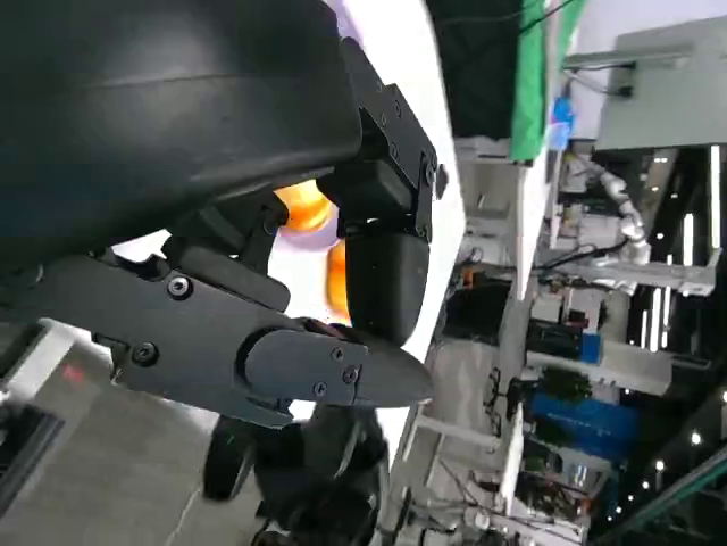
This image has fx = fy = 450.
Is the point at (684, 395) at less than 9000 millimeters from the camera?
Yep.

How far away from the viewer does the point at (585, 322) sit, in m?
It's about 4.808 meters away.

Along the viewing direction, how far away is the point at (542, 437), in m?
About 4.854 meters from the camera.

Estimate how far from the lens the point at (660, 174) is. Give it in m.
It's roughly 4.763 meters from the lens.

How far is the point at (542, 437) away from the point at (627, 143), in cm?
Roughly 437.1 centimeters.

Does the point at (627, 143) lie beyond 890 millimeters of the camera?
Yep.

